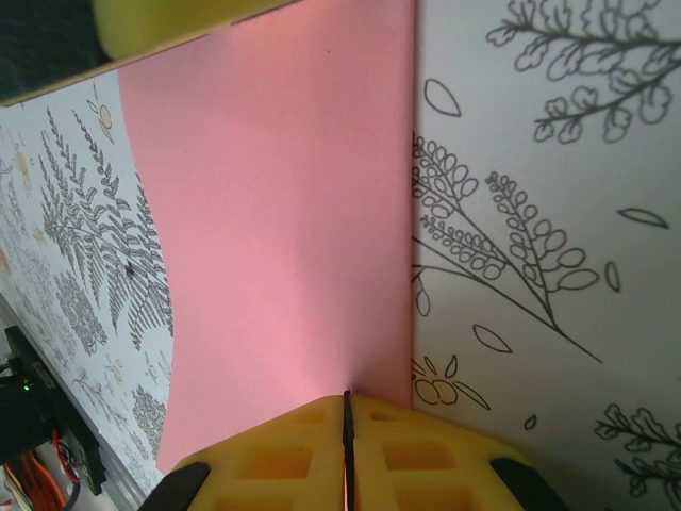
the spot at (79, 413) camera depth (inches) = 13.2
est. distance the spot at (1, 248) to the spot at (71, 482) (inches) = 9.2
3D distance between the spot at (462, 164) and the spot at (432, 151) (inches) = 0.2
the spot at (1, 248) depth (from camera) (inches) = 13.4
estimated depth of the spot at (462, 164) (inches) = 2.3
measured depth of the spot at (402, 323) (inches) = 2.9
closest to lens, the spot at (71, 482) or the spot at (565, 47) = spot at (565, 47)
